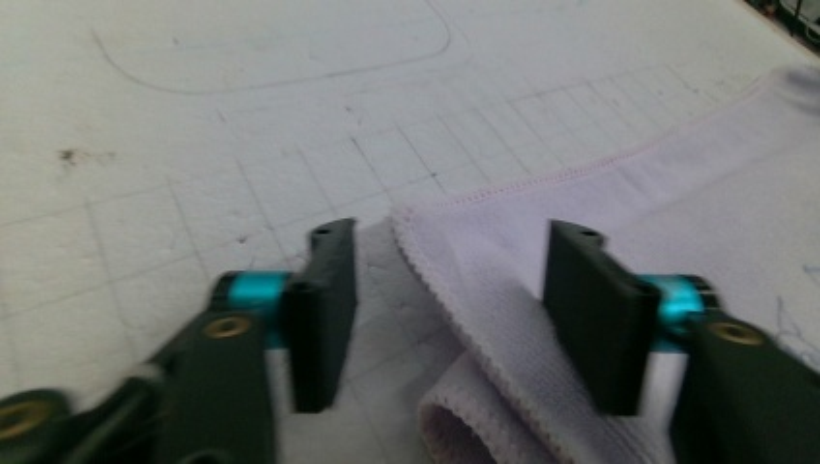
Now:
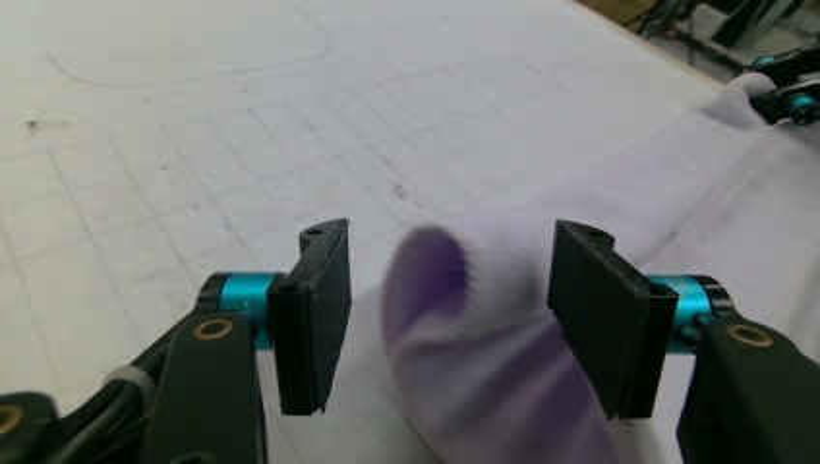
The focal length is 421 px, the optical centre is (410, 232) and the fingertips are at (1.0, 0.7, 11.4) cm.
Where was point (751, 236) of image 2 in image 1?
out of view
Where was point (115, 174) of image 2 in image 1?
[175, 251]
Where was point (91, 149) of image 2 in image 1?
[145, 203]
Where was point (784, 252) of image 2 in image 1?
out of view
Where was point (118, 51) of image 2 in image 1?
[186, 32]
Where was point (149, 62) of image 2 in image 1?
[225, 54]
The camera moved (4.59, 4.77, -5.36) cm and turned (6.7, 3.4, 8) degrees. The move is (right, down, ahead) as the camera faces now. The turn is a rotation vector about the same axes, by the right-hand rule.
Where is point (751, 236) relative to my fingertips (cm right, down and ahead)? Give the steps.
Match in image 1: out of view, so can't triangulate
Depth by eye ~ 21.1 cm
Right of the camera ~ 17.3 cm
Down from the camera ~ 0.2 cm
Offset = (right, down, depth) - fingertips = (17.3, 0.2, 21.1) - (1.0, 0.7, 11.4) = (16.3, -0.5, 9.7) cm
Would closing now pinch that exact spot? no
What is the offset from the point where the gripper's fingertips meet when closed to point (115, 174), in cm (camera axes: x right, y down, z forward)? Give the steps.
Match in image 1: (175, 251)
Lens distortion: small
With the camera's turn undone = (175, 251) rotated by (-6.7, -3.4, -8) degrees = (145, 339)
Disparity in y = 339 - 174 = 165 px
Pixels from centre = 339 - 232 = 107 px
Depth = (focal length * move down - pixels from centre * move ahead) / disparity = (421 * 4.77 - 107 * (-5.36)) / 165 = (2008.17 - (-573.52)) / 165 = 2581.69 / 165 = 15.6 cm
Right of the camera ~ -11.1 cm
Down from the camera ~ -2.1 cm
Offset = (right, down, depth) - fingertips = (-11.1, -2.1, 15.6) - (1.0, 0.7, 11.4) = (-12.1, -2.8, 4.2) cm
Would closing now pinch that exact spot? no
